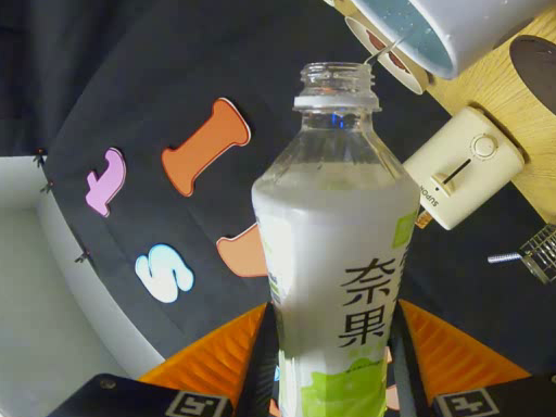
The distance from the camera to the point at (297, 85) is 779 millimetres.
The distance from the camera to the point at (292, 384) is 135 millimetres.
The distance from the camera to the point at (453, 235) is 681 millimetres.
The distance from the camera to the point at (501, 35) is 80 millimetres.
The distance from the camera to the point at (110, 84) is 1126 millimetres.
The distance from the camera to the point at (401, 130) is 686 millimetres.
